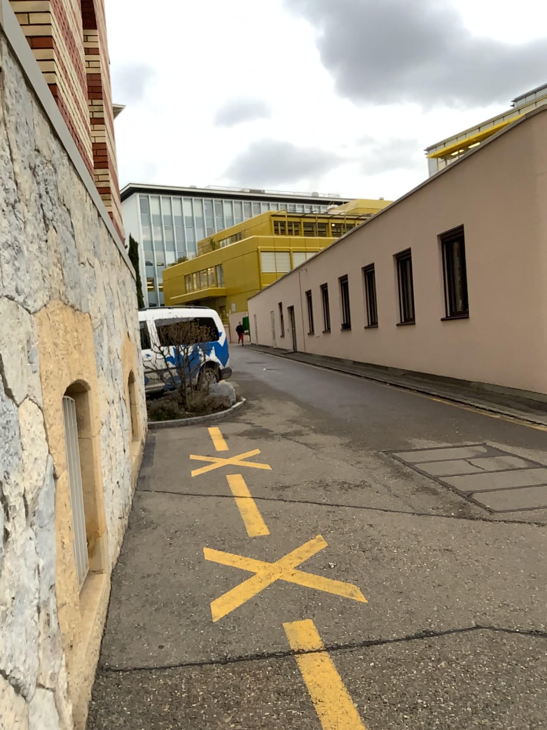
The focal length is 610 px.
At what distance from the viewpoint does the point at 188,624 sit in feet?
9.61

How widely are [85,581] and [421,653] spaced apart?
1608mm

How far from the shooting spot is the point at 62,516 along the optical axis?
84.6 inches

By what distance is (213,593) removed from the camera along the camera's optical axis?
3234 millimetres

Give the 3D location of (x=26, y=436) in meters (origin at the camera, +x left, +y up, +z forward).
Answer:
(0.69, -0.22, 1.69)

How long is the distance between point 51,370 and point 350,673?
1701 millimetres

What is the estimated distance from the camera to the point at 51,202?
245 cm

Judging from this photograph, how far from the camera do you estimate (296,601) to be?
3133mm

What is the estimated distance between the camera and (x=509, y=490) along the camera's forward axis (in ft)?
16.0

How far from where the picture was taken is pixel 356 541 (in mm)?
3936

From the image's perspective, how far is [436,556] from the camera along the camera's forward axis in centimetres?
364

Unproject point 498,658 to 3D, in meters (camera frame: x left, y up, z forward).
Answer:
(-0.95, -1.27, 2.56)

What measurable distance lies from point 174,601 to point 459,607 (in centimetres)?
144

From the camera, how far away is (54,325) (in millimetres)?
2408

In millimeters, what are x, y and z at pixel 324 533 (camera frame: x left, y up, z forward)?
(-356, -1194, 4129)

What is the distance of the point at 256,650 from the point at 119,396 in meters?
2.75
